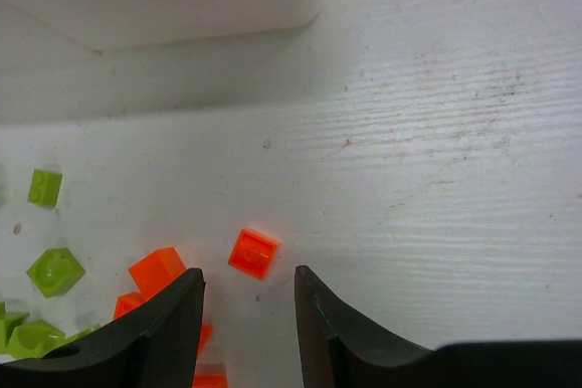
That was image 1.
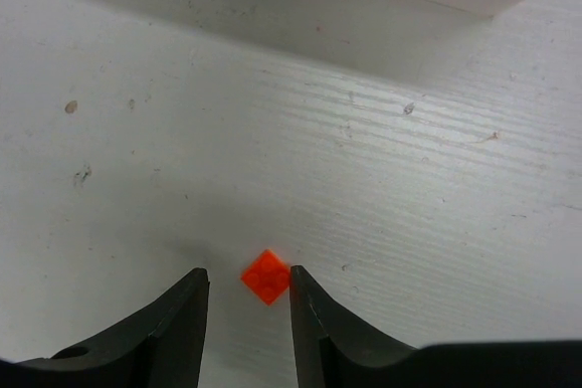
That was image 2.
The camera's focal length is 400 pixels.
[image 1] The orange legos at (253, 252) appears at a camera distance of 15.9 centimetres.
